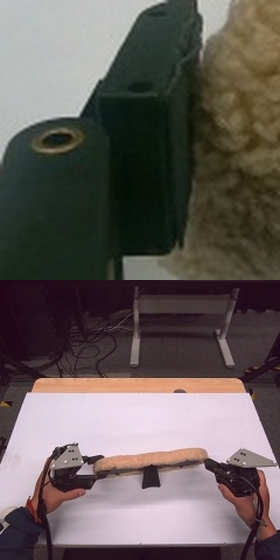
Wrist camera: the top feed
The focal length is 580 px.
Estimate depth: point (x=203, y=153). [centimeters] about 10.2 cm
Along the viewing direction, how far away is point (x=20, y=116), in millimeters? about 223 mm
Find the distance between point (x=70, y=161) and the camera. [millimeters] about 77 mm
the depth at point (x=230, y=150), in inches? about 3.9 in
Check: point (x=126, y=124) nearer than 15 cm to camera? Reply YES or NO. YES
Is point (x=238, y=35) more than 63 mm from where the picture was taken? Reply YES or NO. YES
